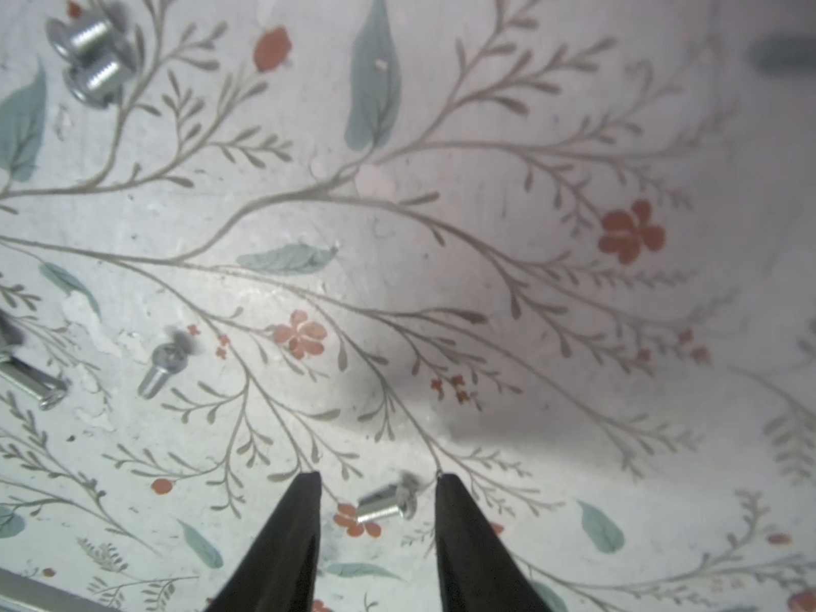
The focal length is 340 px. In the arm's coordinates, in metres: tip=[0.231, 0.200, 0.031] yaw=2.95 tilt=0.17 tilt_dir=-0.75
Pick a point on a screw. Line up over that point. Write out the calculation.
Screw: at (167, 355)
Going straight down, the gripper lands at: (386, 438)
Gap right in the picture ~ -0.068 m
Gap up in the picture ~ 0.029 m
Picture right, in the arm's axes = (cos(yaw), sin(yaw)) = (cos(2.95), sin(2.95)) = (-0.982, 0.190)
Picture up, in the arm's axes = (-sin(yaw), cos(yaw)) = (-0.190, -0.982)
Move = gap right * picture right + gap up * picture up = -0.068 * (-0.982, 0.190) + 0.029 * (-0.190, -0.982) = (0.061, -0.041) m
New position = tip + move = (0.231, 0.200) + (0.061, -0.041) = (0.292, 0.159) m
Distance to move = sqrt(0.061**2 + (-0.041)**2) = 0.073 m
Lined up before the move (within 0.02 m)? 0.073 >= 0.02, so no
